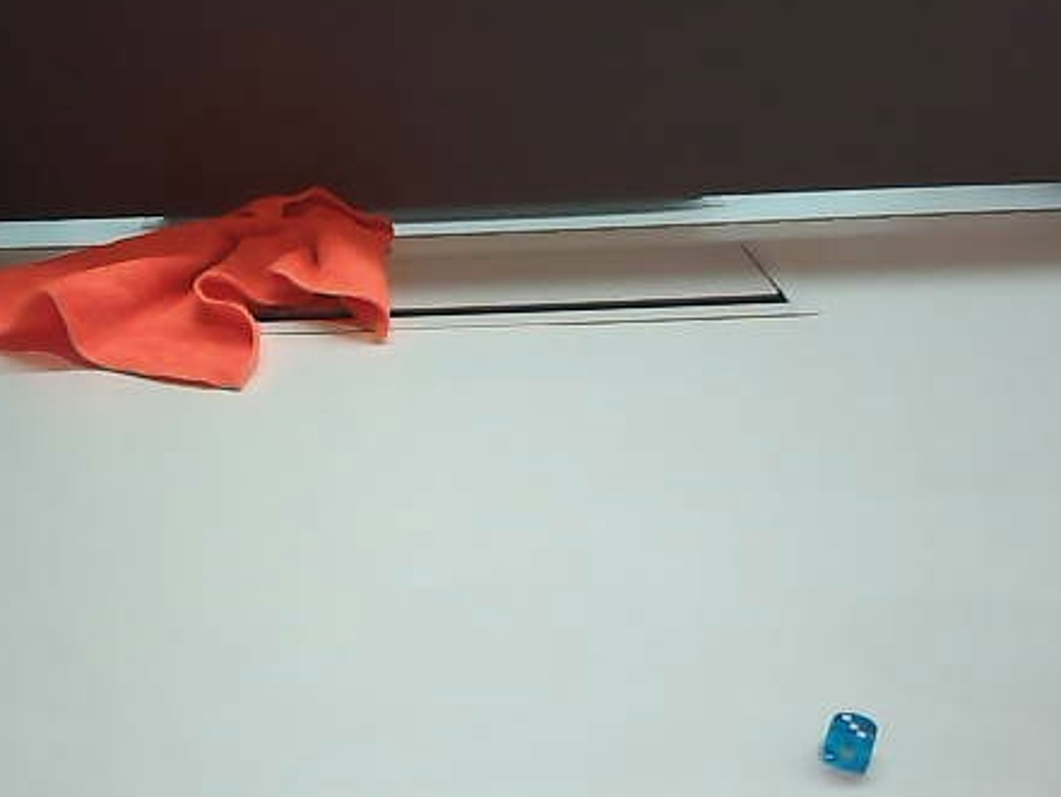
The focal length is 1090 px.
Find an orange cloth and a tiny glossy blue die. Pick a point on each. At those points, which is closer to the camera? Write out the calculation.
Orange cloth: at (162, 302), depth ~ 58.0 cm
Tiny glossy blue die: at (852, 730), depth ~ 29.5 cm
Compare the depths: 29.5 < 58.0
Answer: tiny glossy blue die
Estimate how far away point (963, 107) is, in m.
0.65
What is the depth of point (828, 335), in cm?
54.7
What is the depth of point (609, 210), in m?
0.71
